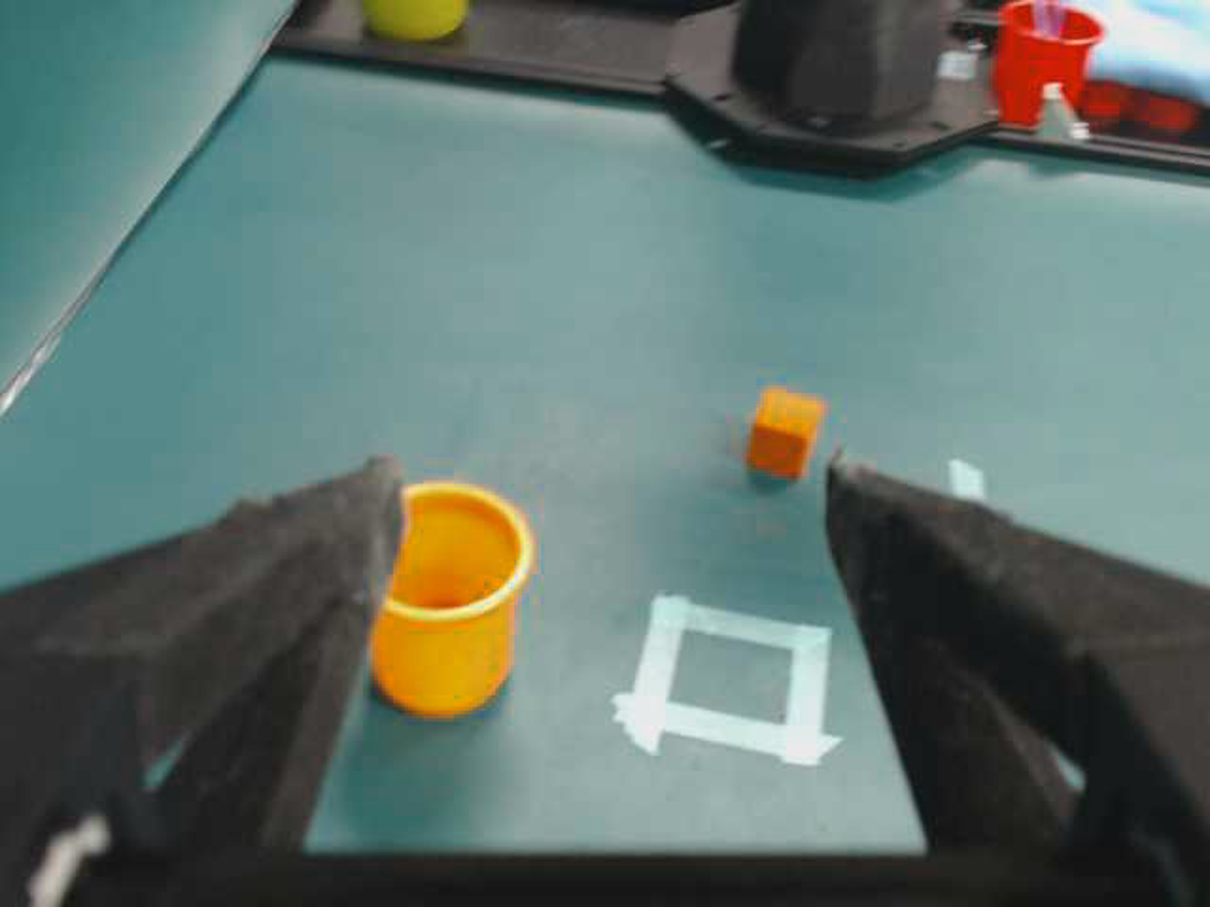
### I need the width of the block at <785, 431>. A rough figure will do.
3 cm or so.

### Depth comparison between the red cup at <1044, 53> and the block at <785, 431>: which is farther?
The red cup sits farther back.

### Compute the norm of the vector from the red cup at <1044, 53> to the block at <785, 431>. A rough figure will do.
Straight line: 42 cm.

